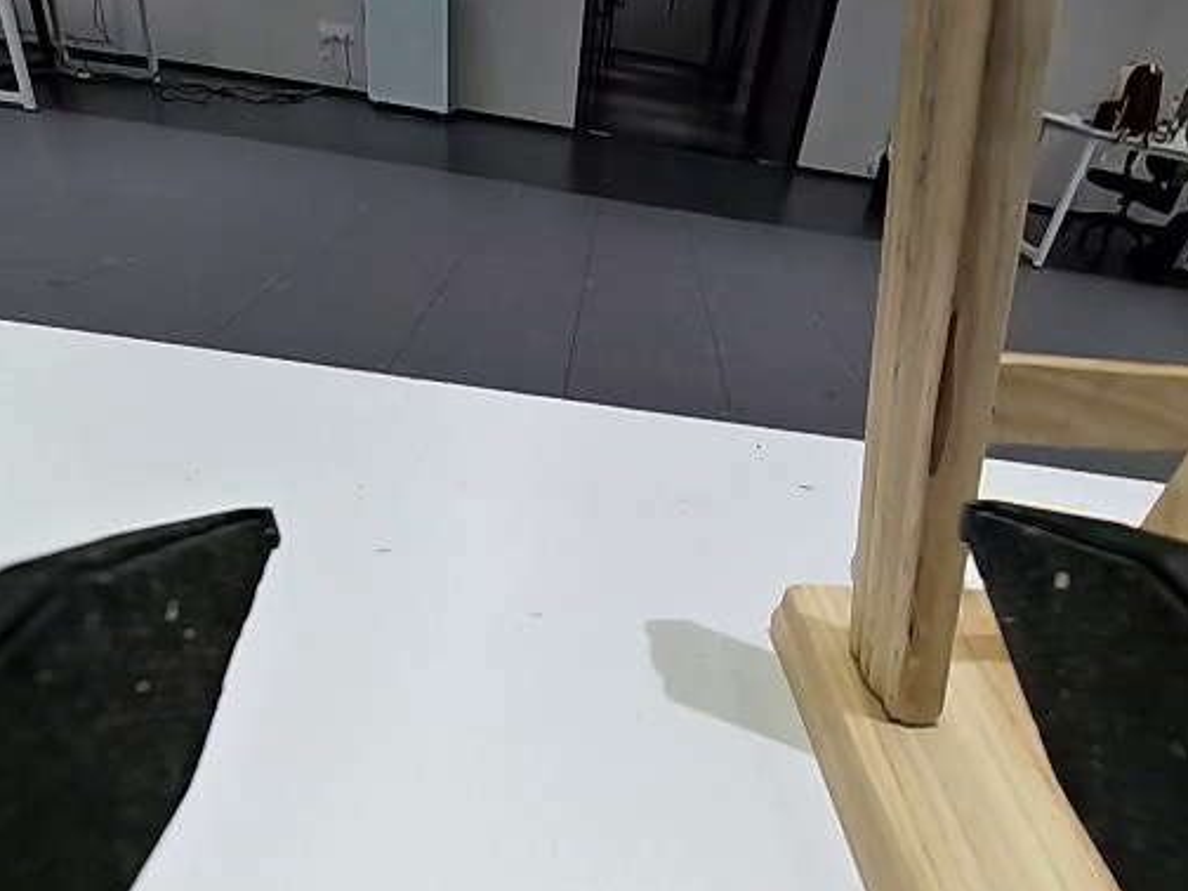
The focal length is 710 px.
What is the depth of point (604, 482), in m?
0.39
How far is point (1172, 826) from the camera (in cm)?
6.4
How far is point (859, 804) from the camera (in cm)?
23.2
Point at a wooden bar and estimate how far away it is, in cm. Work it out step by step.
Pixel: (1054, 399)
Opposite edges: (1136, 449), (1141, 364)
Size in pixels = √((1141 - 1136)² + (449 - 364)²) = 85 px
Real size ≈ 2.8 cm
Distance = focal length · real size / size in pixels = 710 · 2.8 / 85 = 23.4 cm
